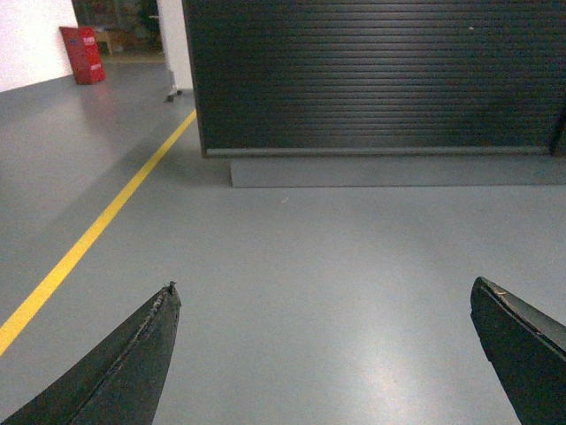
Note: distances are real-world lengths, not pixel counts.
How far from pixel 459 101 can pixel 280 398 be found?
1152 mm

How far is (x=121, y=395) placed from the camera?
7.3 cm

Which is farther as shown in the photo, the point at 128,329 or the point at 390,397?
the point at 390,397

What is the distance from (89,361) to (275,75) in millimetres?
1290

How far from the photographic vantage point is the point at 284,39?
3.873ft

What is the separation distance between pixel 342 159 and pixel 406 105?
313mm

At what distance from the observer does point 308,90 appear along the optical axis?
4.160 feet

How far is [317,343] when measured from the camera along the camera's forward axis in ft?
2.590

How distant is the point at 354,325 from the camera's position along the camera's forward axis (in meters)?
0.824

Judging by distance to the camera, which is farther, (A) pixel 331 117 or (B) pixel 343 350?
(A) pixel 331 117

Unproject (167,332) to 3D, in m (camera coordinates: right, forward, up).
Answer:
(-0.032, 0.092, -0.029)

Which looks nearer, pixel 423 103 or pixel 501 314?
pixel 501 314

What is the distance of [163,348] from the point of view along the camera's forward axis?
0.088 metres

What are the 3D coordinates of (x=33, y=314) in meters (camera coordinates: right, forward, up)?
(-0.648, 0.895, -0.238)

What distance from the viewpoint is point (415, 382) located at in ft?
2.330

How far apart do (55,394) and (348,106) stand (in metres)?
1.333

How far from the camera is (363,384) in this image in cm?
71.5

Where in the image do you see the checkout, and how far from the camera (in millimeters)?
(371,80), 1245 millimeters
